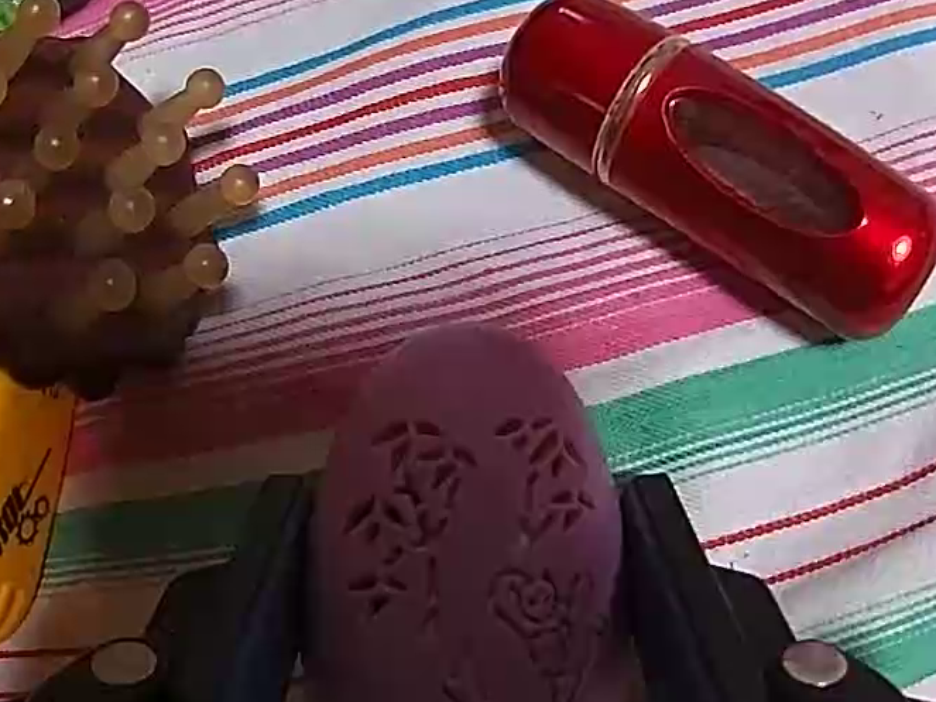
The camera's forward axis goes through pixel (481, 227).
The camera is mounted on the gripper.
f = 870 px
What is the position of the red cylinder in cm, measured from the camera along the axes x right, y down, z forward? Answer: (2.6, -2.4, 12.7)
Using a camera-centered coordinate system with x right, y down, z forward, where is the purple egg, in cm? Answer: (0.0, 4.6, 9.2)
